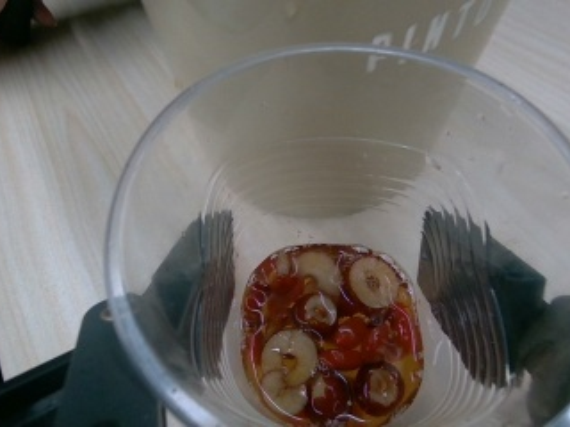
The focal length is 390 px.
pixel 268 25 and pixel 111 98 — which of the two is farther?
pixel 111 98

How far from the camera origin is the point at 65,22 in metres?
0.296

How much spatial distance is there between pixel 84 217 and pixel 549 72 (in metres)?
0.291

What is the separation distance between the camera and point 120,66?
264 millimetres

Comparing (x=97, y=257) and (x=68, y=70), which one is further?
(x=68, y=70)

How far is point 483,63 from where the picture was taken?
0.820ft

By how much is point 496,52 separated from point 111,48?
0.266 meters

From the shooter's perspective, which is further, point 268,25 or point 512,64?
point 512,64

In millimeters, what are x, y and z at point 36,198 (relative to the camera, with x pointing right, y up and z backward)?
(-131, 8, -206)

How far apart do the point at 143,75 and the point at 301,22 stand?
7.56 inches

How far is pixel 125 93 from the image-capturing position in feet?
0.815

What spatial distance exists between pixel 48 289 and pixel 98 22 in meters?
0.217

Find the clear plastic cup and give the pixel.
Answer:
(362, 241)

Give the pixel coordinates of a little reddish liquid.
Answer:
(330, 335)

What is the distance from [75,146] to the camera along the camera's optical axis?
0.225 m

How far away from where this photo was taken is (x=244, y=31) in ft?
0.284

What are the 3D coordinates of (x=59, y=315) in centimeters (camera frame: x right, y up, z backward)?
(-9.8, -4.5, -17.0)

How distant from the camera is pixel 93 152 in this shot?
22.3 centimetres

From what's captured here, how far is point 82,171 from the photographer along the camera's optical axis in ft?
0.705
